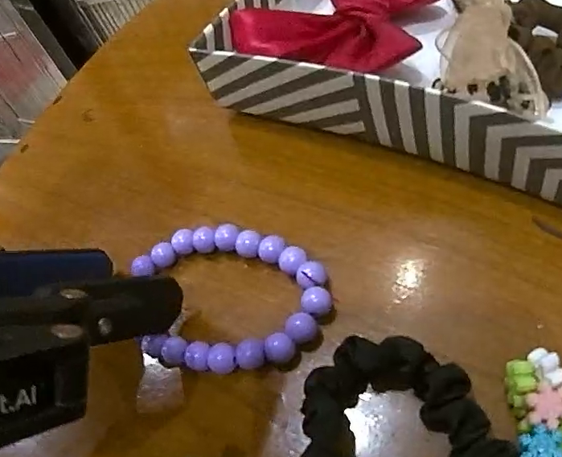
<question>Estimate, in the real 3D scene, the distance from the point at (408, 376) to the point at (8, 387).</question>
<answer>Estimated: 10.1 centimetres.</answer>
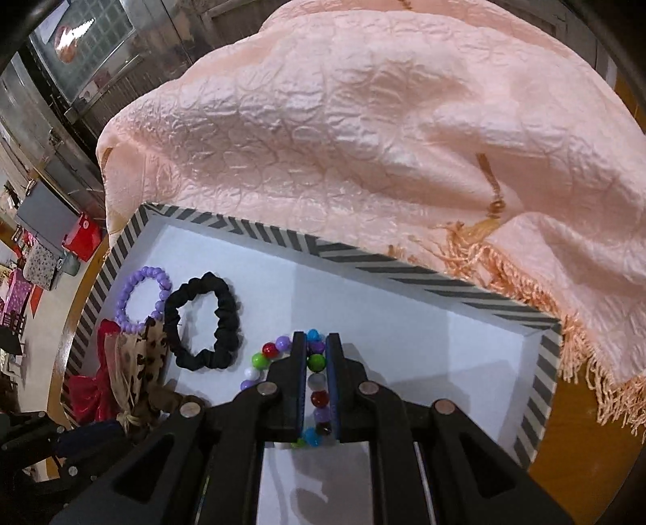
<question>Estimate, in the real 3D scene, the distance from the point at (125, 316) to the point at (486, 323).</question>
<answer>Estimated: 27.9 centimetres.</answer>
